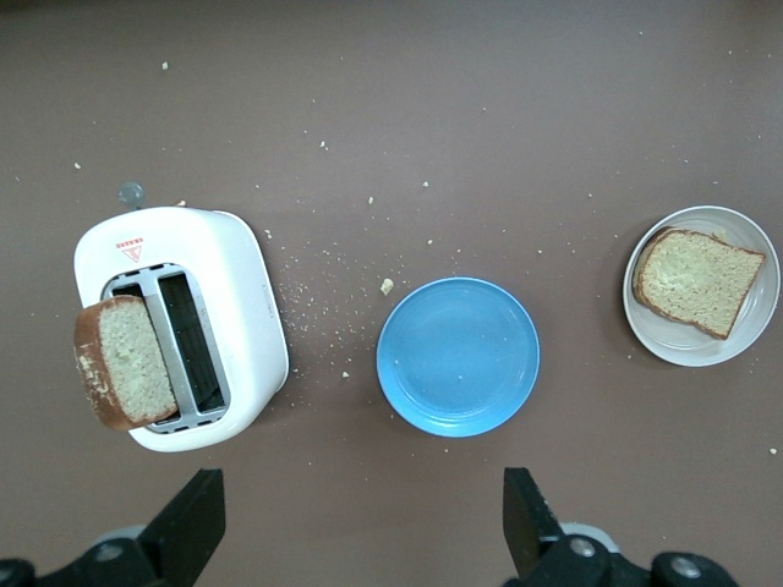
Prompt: Suppose the image is cut down the middle and the two halves trade places. Would the toaster then sit in the left-hand half?
Response: No.

Prompt: Is the toaster farther from the right or left edge of the photo?
Response: Right.

